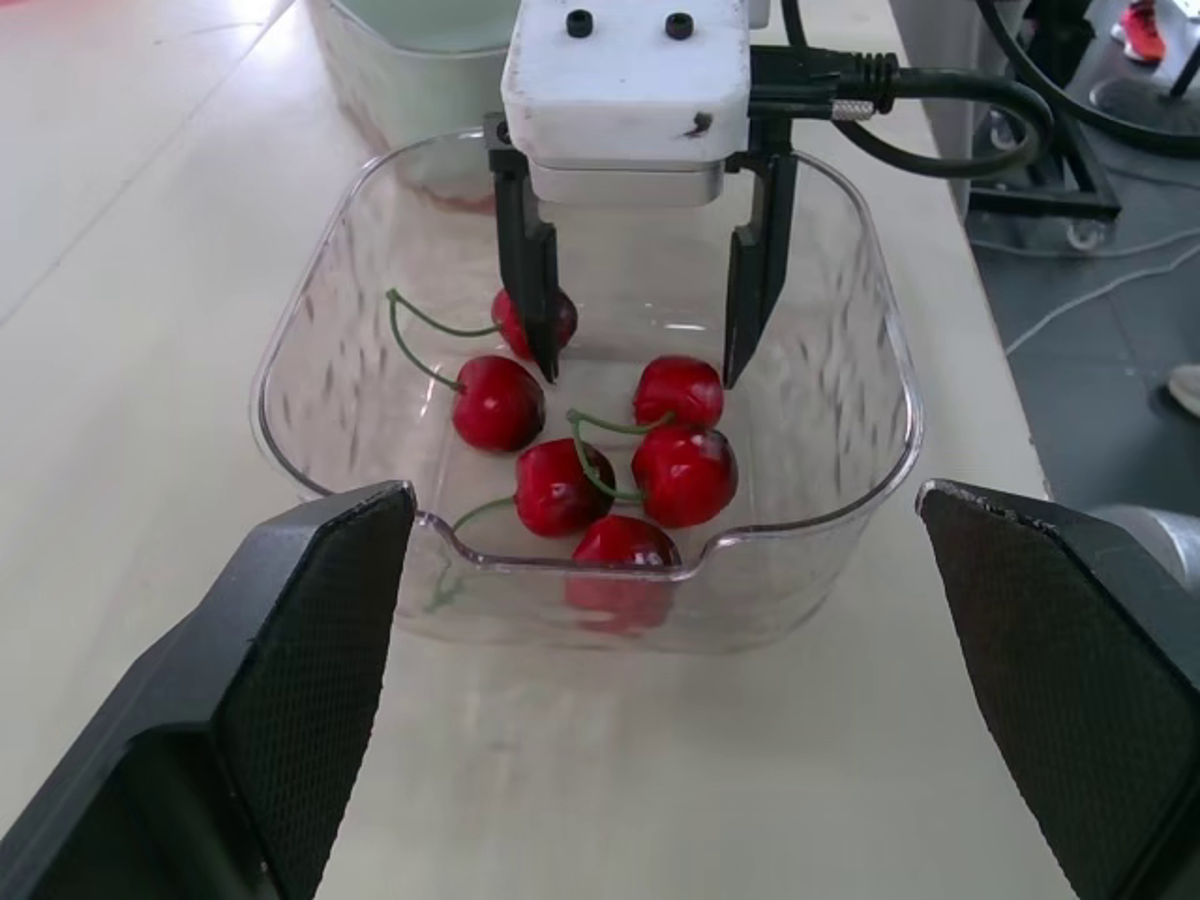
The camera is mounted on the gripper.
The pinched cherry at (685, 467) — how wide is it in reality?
29 millimeters
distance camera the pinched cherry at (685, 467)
211 millimeters
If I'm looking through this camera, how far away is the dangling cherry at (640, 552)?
194 millimeters
